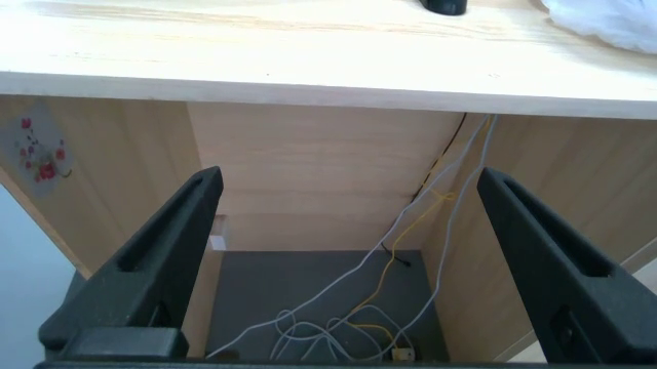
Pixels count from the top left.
depth of point [50, 188]
Measure in meters.
Answer: About 0.337 m.
depth of the counter at pixel [329, 56]
Measure in meters.
Answer: About 0.279 m.
depth of point [311, 353]
Measure in meters.
Answer: About 0.967 m.
